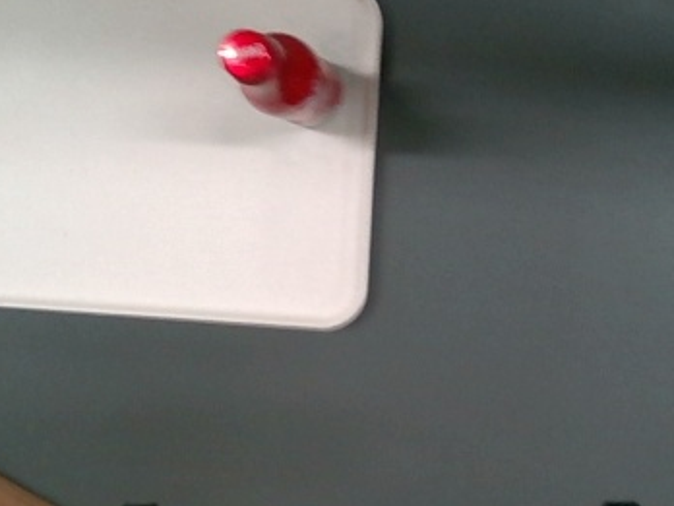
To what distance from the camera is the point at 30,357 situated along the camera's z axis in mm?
629

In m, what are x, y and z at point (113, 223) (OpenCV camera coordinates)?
(-0.174, -0.023, 0.609)

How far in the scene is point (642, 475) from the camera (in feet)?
1.88

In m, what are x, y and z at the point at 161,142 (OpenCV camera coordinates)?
(-0.134, -0.086, 0.597)

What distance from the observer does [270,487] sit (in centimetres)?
61.3

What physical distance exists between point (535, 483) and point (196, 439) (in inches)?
10.86

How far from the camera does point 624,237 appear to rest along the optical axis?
55.7 centimetres

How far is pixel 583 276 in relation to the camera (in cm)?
56.4

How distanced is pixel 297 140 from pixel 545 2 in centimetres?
21.5

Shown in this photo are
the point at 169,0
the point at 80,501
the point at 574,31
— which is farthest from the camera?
the point at 80,501

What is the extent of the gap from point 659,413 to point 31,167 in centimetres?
53.2

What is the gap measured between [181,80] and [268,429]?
0.926 ft

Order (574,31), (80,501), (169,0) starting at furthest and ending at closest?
(80,501), (169,0), (574,31)

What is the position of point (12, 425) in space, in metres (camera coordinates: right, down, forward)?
(-0.262, 0.141, 0.636)

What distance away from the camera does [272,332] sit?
60.1 centimetres

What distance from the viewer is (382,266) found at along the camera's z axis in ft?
1.92

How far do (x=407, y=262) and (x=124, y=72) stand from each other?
0.26 m

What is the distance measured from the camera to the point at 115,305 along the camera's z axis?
615 millimetres

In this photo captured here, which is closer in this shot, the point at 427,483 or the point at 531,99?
the point at 531,99

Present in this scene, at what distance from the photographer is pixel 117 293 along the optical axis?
24.16 inches

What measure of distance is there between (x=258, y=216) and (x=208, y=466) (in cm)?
20.8

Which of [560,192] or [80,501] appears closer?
[560,192]
